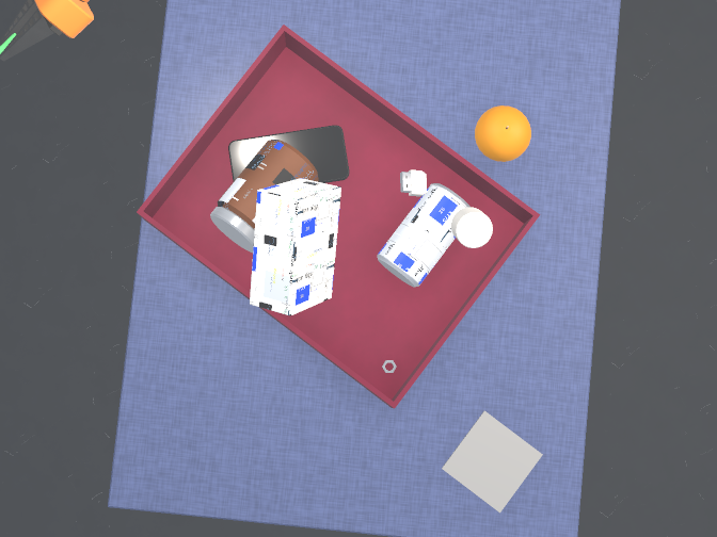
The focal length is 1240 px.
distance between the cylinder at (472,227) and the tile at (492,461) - 0.30 meters
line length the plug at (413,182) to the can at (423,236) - 0.07 meters
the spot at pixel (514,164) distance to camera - 1.63 meters
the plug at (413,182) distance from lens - 1.56 meters
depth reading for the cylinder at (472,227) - 1.53 meters
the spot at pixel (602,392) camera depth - 2.54 meters
